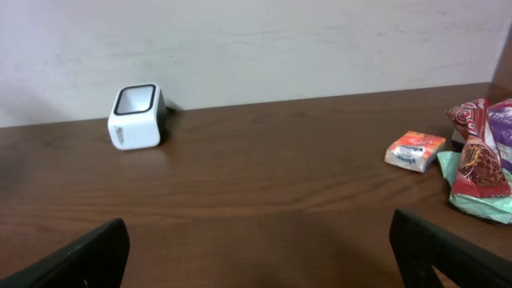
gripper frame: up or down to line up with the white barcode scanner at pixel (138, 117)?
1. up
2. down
2
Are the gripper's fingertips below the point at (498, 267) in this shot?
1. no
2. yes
1
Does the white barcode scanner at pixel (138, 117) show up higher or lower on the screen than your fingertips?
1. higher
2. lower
1
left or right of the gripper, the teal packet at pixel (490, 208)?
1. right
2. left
1
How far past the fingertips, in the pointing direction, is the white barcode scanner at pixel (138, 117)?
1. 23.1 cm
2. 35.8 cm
2
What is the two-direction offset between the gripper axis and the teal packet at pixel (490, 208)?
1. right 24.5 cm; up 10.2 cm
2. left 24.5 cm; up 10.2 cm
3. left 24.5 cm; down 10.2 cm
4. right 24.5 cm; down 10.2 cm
4
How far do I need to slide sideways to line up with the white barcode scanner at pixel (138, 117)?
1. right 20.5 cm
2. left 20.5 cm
2
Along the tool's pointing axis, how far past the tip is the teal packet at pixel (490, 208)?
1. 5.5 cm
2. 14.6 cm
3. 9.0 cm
2
